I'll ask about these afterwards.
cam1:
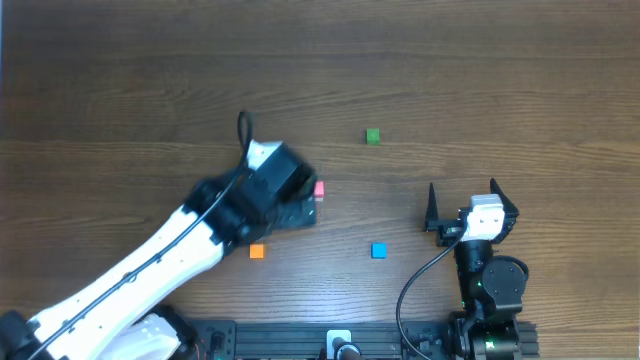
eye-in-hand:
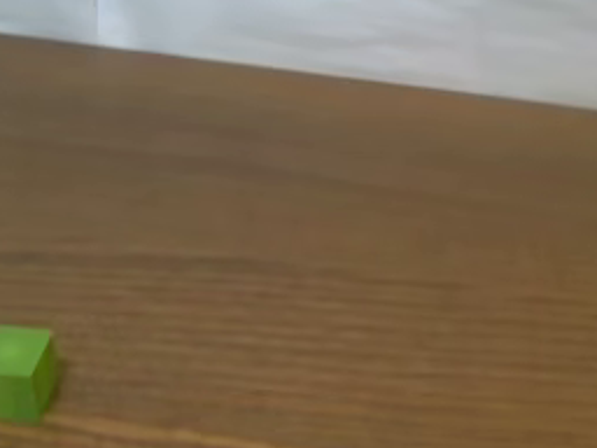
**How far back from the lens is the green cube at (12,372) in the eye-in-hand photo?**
The camera is 306 millimeters from the green cube at (12,372) in the eye-in-hand photo.

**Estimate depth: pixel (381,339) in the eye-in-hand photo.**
Its depth is about 367 millimeters.

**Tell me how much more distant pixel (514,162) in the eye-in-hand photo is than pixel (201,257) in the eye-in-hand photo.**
By about 117 millimeters.

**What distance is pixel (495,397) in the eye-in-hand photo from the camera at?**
The camera is 340 millimeters from pixel (495,397) in the eye-in-hand photo.

